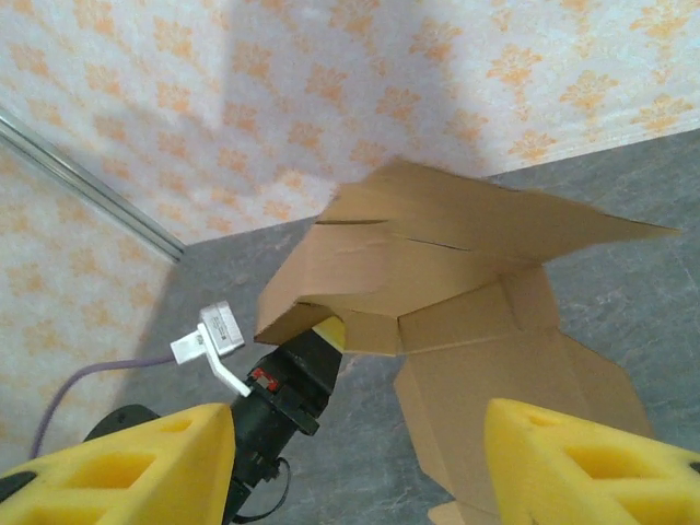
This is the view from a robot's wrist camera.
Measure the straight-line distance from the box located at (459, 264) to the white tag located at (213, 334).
7.9 inches
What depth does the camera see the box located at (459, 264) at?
10.2 inches
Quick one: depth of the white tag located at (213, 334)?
13.3 inches
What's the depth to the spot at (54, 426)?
26.6 inches
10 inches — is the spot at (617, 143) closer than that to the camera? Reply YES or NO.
NO
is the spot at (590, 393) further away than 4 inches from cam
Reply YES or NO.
YES
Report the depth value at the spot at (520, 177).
23.3 inches
